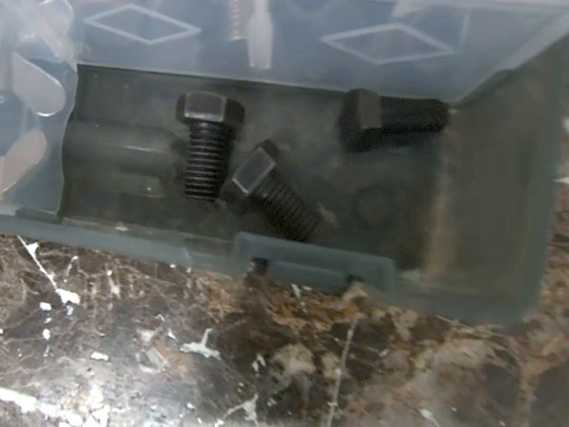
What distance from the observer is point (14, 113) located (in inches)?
4.31

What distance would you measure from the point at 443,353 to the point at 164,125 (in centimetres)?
12.9

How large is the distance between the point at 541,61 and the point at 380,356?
0.095 metres

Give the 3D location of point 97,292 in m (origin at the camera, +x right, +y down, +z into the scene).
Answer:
(-0.075, 0.030, 0.142)

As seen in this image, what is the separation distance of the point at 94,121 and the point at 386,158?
0.112 m

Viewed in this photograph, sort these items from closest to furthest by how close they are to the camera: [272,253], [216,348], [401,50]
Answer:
[272,253]
[401,50]
[216,348]

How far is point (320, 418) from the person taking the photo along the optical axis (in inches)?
5.63

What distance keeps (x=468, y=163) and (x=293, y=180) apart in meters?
0.057

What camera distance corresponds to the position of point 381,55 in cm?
12.2

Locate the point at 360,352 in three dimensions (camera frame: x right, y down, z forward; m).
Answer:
(0.026, 0.048, 0.146)

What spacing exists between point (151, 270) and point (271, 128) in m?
0.069

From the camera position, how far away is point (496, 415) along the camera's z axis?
147mm

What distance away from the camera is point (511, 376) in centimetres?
14.8

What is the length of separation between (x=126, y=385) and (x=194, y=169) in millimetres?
83

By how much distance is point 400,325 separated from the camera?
0.485 ft

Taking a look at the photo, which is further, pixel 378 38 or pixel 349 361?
pixel 349 361

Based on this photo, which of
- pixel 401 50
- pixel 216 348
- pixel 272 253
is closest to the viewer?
pixel 272 253

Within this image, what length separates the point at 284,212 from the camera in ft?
0.437

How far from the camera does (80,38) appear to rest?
12.5 cm

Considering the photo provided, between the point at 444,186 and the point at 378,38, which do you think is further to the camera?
the point at 444,186

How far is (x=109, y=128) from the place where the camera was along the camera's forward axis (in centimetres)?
14.6

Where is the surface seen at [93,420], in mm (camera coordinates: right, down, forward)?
(-76, 77, 137)

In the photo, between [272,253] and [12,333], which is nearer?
[272,253]
